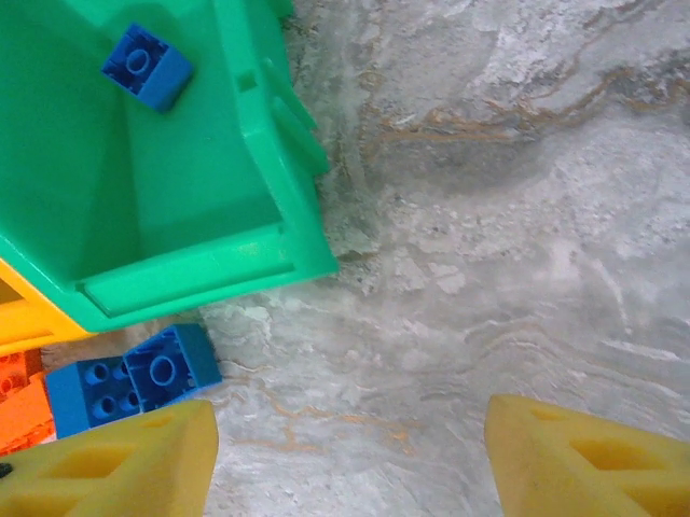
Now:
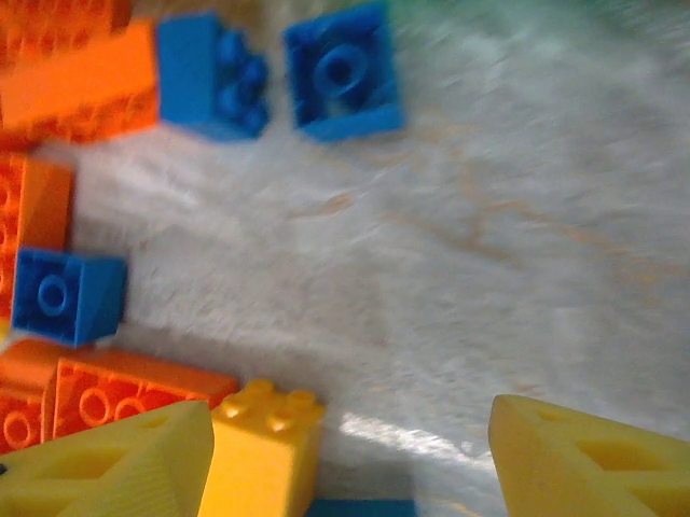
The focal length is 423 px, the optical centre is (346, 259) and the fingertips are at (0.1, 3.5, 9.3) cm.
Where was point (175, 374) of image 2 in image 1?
out of view
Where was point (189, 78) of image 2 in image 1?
[70, 405]
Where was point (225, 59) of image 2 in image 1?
[93, 383]
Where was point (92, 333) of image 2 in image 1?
out of view
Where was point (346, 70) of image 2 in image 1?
[169, 368]
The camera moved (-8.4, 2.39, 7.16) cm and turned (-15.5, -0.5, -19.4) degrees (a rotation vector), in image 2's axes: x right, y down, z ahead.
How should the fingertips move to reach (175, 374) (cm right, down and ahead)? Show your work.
Same point in image 1: out of view, so can't triangulate
Depth ≈ 15.7 cm
Right of the camera = (x - centre x) · depth / focal length = (175 - 346) · 15.7 / 423 = -6.3 cm
Down from the camera = (y - centre y) · depth / focal length = (374 - 259) · 15.7 / 423 = 4.3 cm
Offset = (right, down, depth) - fingertips = (-6.3, 4.3, 15.7) - (0.1, 3.5, 9.3) = (-6.4, 0.8, 6.4) cm
Is that point where the fingertips would close? no
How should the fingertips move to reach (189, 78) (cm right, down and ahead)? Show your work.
Same point in image 1: (70, 405)
Lens distortion: small
Corrected for the turn = (70, 405) rotated by (15.5, 0.5, 19.4) degrees = (69, 192)
Parallax in x = 69 - 189 = -120 px
Pixels from centre = 69 - 346 = -277 px
Depth = (focal length · move right - pixels from centre · move ahead) / parallax = (423 · (-8.4) - (-277) · 7.16) / (-120) = (-3553.2 - (-1983.32)) / (-120) = -1569.88 / (-120) = 13.1 cm
Right of the camera = (x - centre x) · depth / focal length = (189 - 346) · 13.1 / 423 = -4.9 cm
Down from the camera = (y - centre y) · depth / focal length = (78 - 259) · 13.1 / 423 = -5.6 cm
Offset = (right, down, depth) - fingertips = (-4.9, -5.6, 13.1) - (0.1, 3.5, 9.3) = (-5.0, -9.1, 3.8) cm
Is that point where the fingertips would close? no
